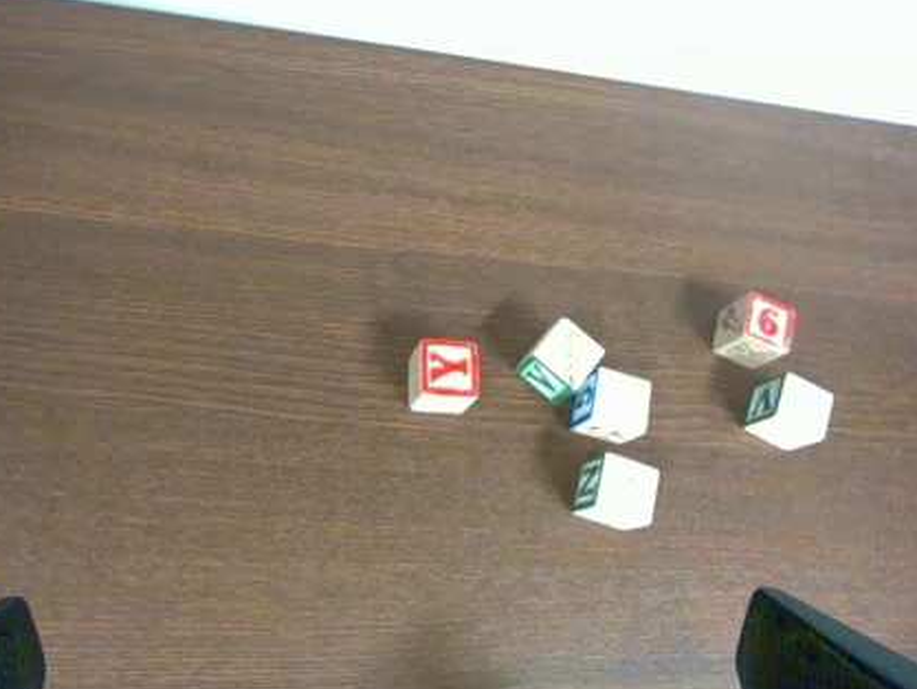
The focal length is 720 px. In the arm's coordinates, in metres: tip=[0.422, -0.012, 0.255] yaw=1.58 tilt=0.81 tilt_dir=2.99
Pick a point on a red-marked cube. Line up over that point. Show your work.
Red-marked cube: pixel (445, 362)
Going straight down, the gripper lands at: (298, 635)
Offset right in the image ≈ 0.065 m
Offset up in the image ≈ 0.132 m
Image right, in the arm's axes = (cos(yaw), sin(yaw)) = (cos(1.58), sin(1.58)) = (-0.009, 1.000)
Image up, in the arm's axes = (-sin(yaw), cos(yaw)) = (-1.000, -0.009)
Move = offset right * image right + offset up * image up = 0.065 * (-0.009, 1.000) + 0.132 * (-1.000, -0.009) = (-0.133, 0.064) m
Target = tip + move = (0.422, -0.012) + (-0.133, 0.064) = (0.289, 0.052) m
Length of the move = sqrt((-0.133)^2 + 0.064^2) = 0.148 m
Lined up to begin with (within 0.02 m)? 0.148 >= 0.02, so no
